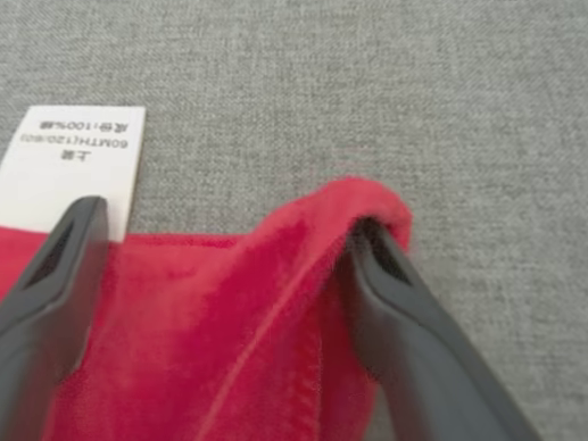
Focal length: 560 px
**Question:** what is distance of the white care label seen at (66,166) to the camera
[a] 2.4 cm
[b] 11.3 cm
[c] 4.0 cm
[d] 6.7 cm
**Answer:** b

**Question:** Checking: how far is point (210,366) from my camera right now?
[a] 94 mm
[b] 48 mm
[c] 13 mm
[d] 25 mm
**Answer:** a

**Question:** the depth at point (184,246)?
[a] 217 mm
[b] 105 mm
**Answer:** b

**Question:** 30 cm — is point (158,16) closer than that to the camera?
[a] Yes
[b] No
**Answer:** a

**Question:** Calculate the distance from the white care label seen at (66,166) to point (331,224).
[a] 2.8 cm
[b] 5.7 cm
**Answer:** b

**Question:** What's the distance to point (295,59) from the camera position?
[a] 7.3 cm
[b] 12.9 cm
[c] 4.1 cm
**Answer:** b

